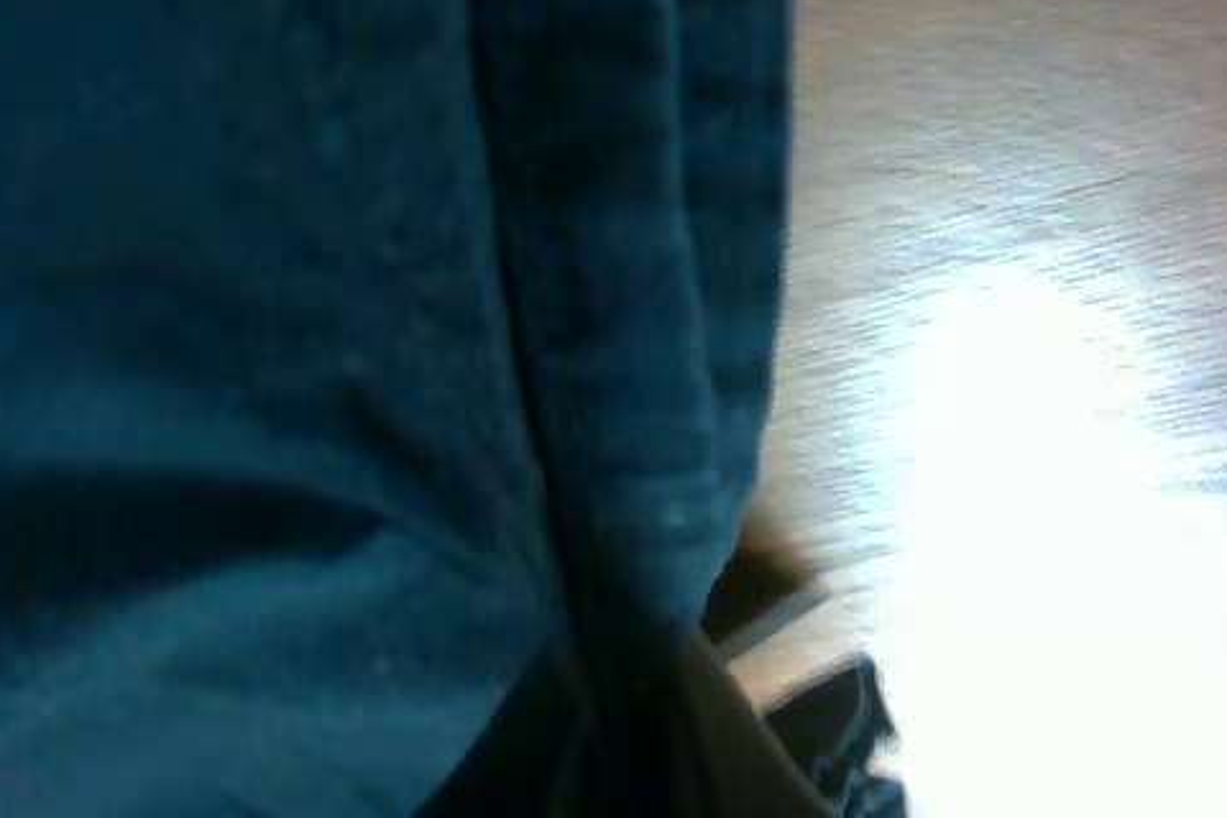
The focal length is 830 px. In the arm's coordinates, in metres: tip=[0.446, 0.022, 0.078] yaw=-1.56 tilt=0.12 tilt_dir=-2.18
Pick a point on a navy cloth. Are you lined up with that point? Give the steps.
Navy cloth: pixel (302, 169)
Going straight down, the gripper lands at: (583, 325)
Offset right in the picture ≈ -0.052 m
Offset up in the picture ≈ 0.034 m
Picture right, in the arm's axes = (cos(yaw), sin(yaw)) = (cos(-1.56), sin(-1.56)) = (0.011, -1.000)
Picture up, in the arm's axes = (-sin(yaw), cos(yaw)) = (1.000, 0.011)
Move = offset right * picture right + offset up * picture up = -0.052 * (0.011, -1.000) + 0.034 * (1.000, 0.011) = (0.033, 0.052) m
Target = tip + move = (0.446, 0.022) + (0.033, 0.052) = (0.479, 0.074) m
Distance to move = sqrt(0.033^2 + 0.052^2) = 0.062 m
Lined up (within 0.02 m)? 0.062 >= 0.02, so no
